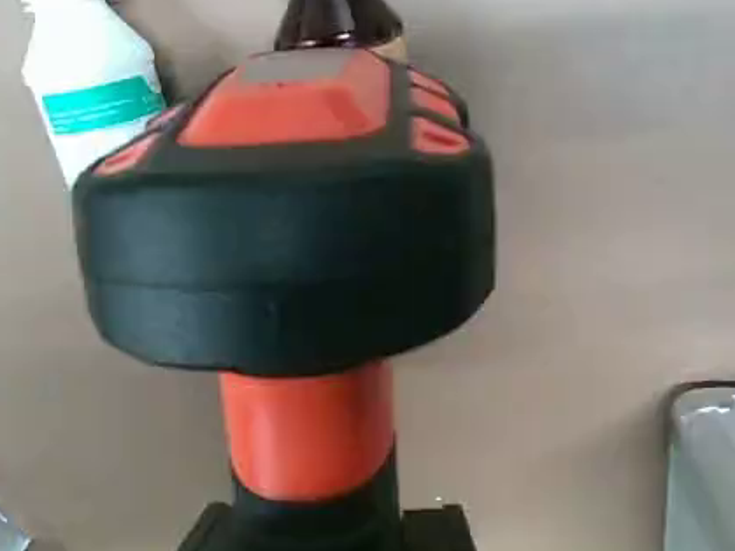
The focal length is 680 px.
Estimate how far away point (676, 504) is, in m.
0.303
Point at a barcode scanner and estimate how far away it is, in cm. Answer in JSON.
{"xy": [286, 248], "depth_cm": 7.5}
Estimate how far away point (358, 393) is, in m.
0.098
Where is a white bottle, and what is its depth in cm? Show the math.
Position in the image: (83, 64)
Edge pixels: (23, 75), (134, 29)
Size in pixels = √((134 − 23)² + (75 − 29)²) = 120 px
Real size ≈ 4.2 cm
Depth = focal length × real size ÷ size in pixels = 680 × 4.2 ÷ 120 = 23.8 cm
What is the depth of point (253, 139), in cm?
9.1
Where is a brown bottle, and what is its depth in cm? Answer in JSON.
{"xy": [332, 0], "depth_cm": 21.5}
